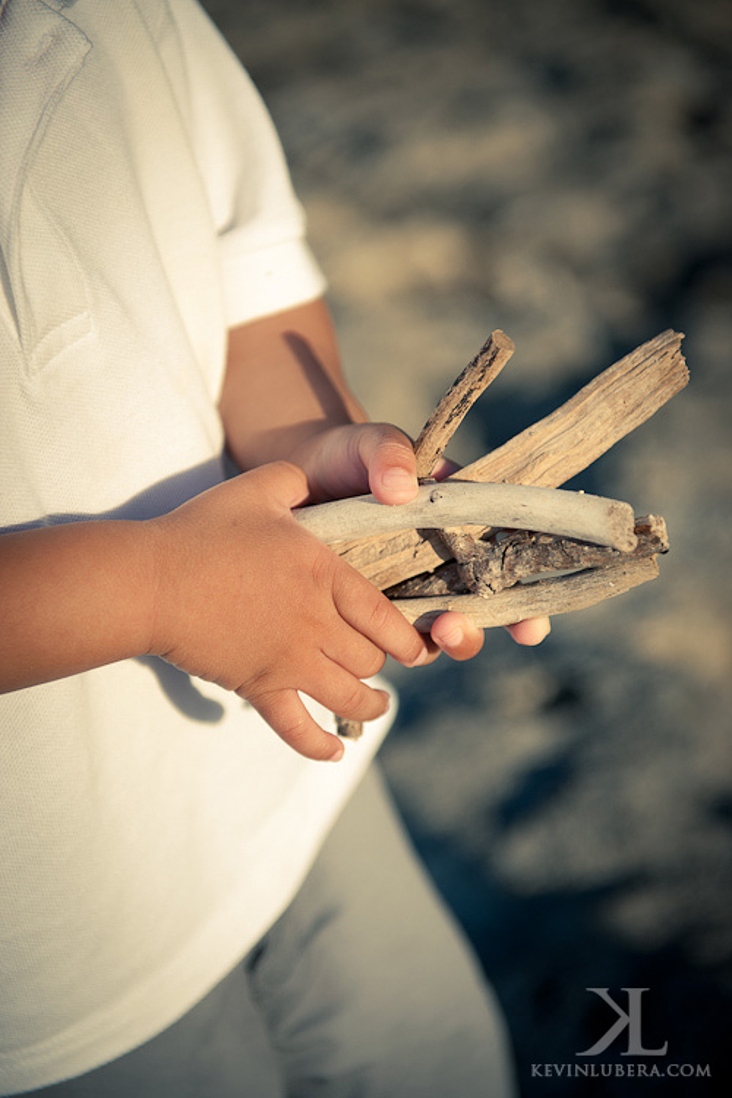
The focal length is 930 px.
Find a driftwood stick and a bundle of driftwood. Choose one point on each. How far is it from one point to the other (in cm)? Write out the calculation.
Driftwood stick: pixel (543, 451), depth ≈ 33.0 cm
Bundle of driftwood: pixel (513, 504), depth ≈ 30.5 cm
Offset across the image ≈ 2.5 cm
Depth offset = 33.0 - 30.5 = 2.5 cm
Straight-line distance = √(offset across the image² + depth offset²) = √(2.5² + 2.5²) = 3.5 cm
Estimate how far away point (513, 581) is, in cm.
32.8
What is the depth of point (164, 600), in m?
0.30
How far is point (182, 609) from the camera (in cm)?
30.0
